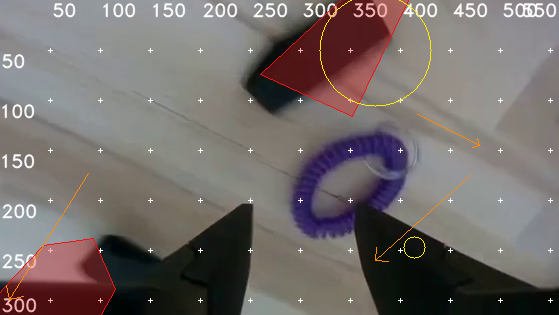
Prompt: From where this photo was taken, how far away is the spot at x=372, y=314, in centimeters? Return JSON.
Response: {"value_cm": 17.8}

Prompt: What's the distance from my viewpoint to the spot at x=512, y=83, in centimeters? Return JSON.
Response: {"value_cm": 14.5}

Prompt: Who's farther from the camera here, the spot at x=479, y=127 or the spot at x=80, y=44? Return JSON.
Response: {"value": "spot at x=479, y=127"}

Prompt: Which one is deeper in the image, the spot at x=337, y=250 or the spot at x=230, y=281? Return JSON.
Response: {"value": "spot at x=337, y=250"}

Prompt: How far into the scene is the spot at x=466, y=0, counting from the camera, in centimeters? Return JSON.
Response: {"value_cm": 13.3}

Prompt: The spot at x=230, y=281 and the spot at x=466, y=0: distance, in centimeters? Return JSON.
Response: {"value_cm": 13.9}

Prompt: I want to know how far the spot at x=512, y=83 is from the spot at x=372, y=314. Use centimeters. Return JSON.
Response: {"value_cm": 13.3}

